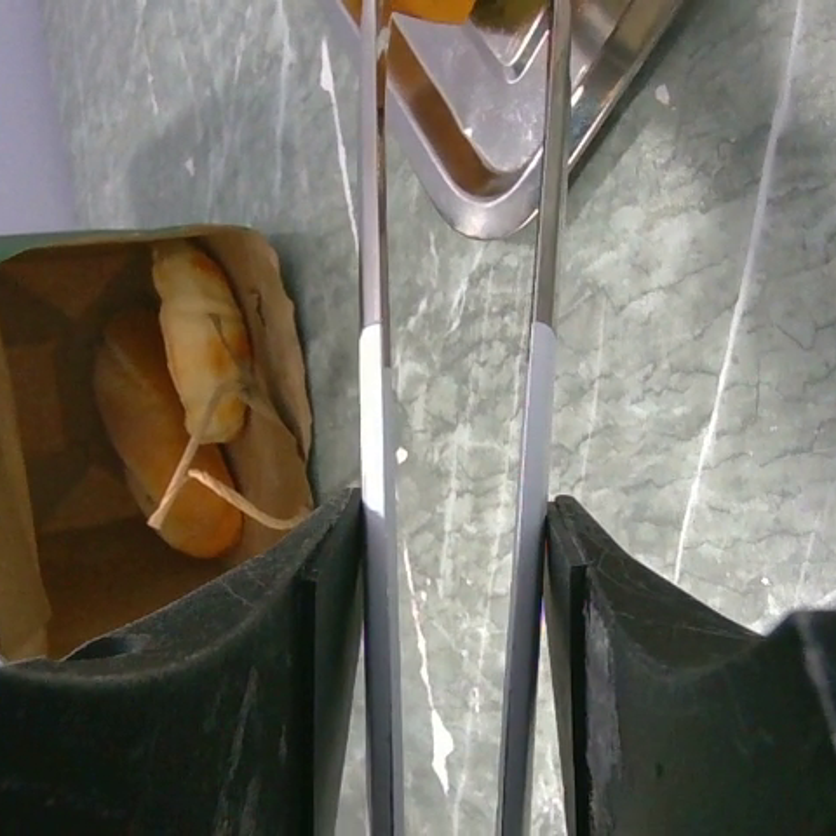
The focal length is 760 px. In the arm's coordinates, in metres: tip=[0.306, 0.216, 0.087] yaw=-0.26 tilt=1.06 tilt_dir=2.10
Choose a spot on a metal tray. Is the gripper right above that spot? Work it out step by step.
Metal tray: pixel (467, 70)
Where the gripper would land: (706, 447)
Gap right in the picture ≈ -0.095 m
Gap up in the picture ≈ 0.108 m
Picture right, in the arm's axes = (cos(yaw), sin(yaw)) = (cos(-0.26), sin(-0.26)) = (0.966, -0.257)
Picture up, in the arm's axes = (-sin(yaw), cos(yaw)) = (0.257, 0.966)
Move = gap right × picture right + gap up × picture up = -0.095 × (0.966, -0.257) + 0.108 × (0.257, 0.966) = (-0.064, 0.129) m
Goal = tip + move = (0.306, 0.216) + (-0.064, 0.129) = (0.242, 0.345) m
Length of the move = √((-0.064)² + 0.129²) = 0.144 m
Lined up (within 0.02 m)? 0.144 ≥ 0.02, so no
